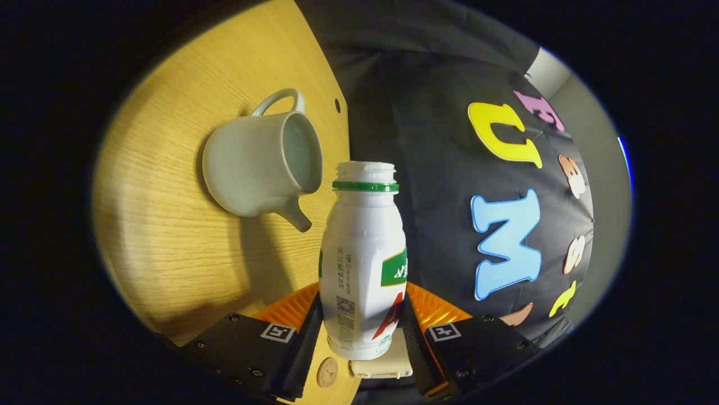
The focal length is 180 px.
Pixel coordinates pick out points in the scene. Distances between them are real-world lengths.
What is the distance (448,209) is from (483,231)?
0.138m

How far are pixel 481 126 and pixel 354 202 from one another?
25.29 inches

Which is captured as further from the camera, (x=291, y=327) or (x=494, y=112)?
(x=494, y=112)

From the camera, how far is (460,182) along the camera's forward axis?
18.41 inches

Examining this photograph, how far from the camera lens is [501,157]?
0.434 metres

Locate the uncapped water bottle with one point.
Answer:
[362,253]

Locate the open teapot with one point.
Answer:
(261, 162)

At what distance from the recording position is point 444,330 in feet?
0.203

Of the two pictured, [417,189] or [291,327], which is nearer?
[291,327]

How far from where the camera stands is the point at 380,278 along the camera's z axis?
8.7cm

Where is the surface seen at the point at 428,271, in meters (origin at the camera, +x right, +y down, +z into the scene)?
(0.199, 0.215, 0.465)

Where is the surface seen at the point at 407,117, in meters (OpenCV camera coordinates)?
(0.157, -0.340, 0.516)

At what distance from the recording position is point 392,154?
0.534 meters

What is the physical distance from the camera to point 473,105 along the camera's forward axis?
455 mm

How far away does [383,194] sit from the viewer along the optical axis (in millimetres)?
90

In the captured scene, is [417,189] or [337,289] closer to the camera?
[337,289]

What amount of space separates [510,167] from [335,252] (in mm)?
636

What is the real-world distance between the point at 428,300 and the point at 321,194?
1.045 ft

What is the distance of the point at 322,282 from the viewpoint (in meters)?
0.098
